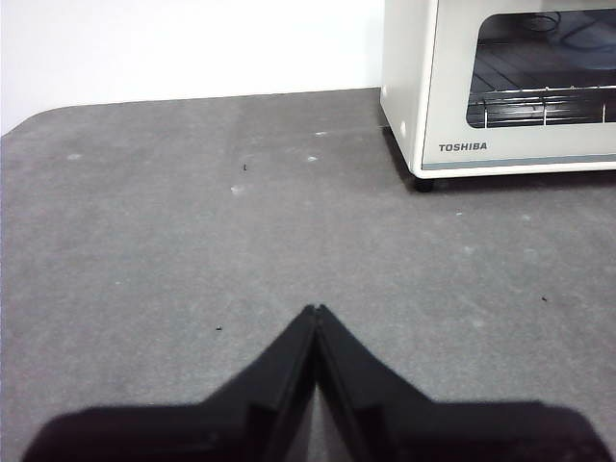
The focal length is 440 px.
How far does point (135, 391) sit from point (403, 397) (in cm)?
21.7

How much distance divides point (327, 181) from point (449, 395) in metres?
0.26

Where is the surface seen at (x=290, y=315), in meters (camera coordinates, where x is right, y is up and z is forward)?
(-0.017, -0.056, 0.294)

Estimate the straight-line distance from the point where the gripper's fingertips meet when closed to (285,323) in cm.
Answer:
16.8

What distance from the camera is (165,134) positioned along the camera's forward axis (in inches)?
22.76

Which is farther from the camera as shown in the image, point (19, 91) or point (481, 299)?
point (19, 91)

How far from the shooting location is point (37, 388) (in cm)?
25.4

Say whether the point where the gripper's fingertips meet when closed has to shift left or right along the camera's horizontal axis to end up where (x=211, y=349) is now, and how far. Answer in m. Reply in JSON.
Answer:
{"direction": "left", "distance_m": 0.066}

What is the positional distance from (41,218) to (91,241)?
0.249 feet

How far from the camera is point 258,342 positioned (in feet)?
0.90

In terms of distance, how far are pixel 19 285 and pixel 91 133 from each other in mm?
323

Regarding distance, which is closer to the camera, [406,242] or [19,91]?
[406,242]

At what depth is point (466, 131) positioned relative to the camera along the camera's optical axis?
1.223 ft

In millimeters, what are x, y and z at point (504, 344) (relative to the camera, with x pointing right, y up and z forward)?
(115, -68, 267)

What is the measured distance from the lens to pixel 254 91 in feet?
2.34

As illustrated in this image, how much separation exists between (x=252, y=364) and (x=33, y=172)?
1.686ft

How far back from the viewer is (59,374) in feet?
0.86

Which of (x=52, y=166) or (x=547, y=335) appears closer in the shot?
(x=547, y=335)

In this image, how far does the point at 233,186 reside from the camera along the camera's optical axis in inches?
17.72

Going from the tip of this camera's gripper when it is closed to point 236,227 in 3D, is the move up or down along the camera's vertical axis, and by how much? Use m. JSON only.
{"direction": "up", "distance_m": 0.033}

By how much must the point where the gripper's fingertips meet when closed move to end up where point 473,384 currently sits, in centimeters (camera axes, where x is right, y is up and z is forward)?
(8.7, -5.5, 12.1)

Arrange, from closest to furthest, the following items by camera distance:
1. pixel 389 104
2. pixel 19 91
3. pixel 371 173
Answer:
pixel 371 173, pixel 389 104, pixel 19 91

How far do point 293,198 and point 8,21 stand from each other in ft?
1.78

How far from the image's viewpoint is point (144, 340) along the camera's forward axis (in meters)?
0.28

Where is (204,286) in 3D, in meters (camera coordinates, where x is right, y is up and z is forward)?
(-0.081, -0.040, 0.322)

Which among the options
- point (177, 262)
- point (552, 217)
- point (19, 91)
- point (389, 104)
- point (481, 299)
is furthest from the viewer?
point (19, 91)

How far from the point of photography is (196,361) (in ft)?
0.87
